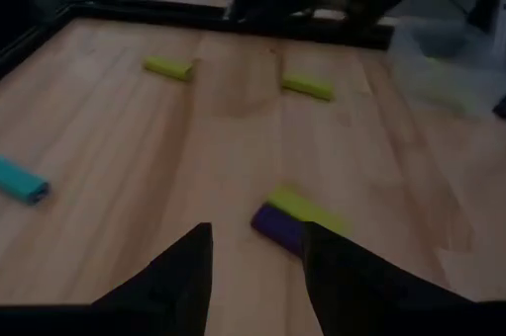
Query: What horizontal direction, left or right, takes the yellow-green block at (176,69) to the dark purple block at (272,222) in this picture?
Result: right
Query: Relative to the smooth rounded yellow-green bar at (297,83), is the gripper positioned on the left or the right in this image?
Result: left
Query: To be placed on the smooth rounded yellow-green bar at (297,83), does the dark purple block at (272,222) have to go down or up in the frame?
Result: up
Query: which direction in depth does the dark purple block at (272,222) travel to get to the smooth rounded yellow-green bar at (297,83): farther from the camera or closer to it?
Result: farther
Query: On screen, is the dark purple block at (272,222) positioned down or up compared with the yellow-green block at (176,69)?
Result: down
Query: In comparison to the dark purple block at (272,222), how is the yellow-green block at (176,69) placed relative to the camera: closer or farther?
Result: farther
